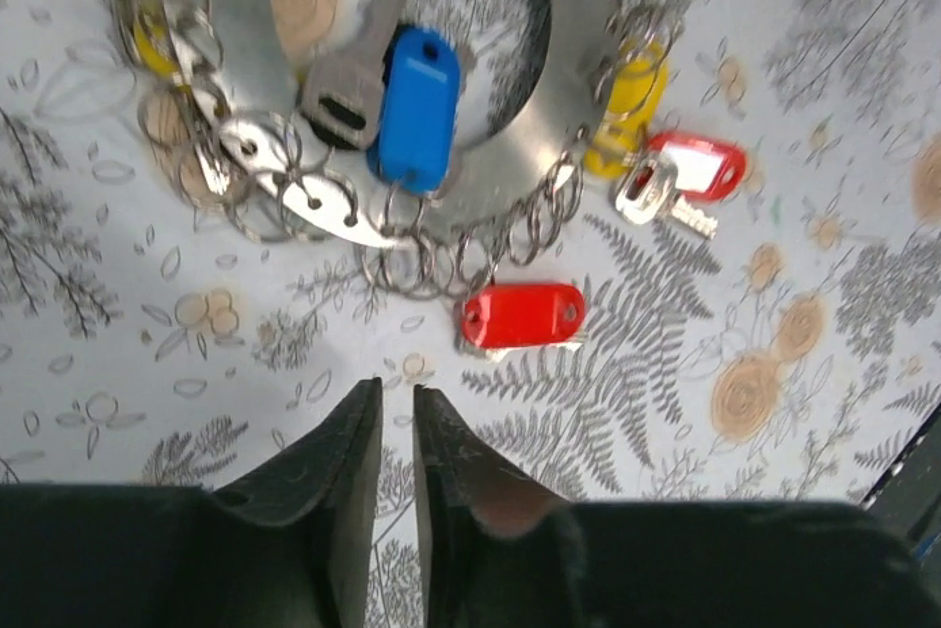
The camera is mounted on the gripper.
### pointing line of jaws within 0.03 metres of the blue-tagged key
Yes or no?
No

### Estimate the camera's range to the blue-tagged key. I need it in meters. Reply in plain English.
From where the picture was taken, the blue-tagged key is about 0.167 metres away.

